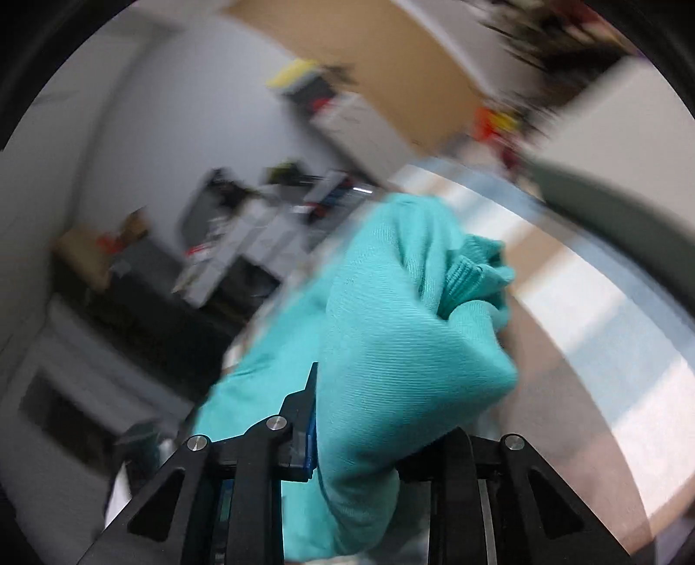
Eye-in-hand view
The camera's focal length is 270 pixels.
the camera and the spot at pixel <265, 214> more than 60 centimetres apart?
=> Yes.
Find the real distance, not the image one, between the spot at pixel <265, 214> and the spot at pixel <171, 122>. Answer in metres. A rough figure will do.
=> 1.17 metres.
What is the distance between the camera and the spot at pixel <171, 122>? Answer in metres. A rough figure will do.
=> 1.29 metres.
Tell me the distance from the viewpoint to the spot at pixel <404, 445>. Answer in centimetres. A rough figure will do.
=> 6 centimetres.
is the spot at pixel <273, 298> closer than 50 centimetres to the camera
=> No.
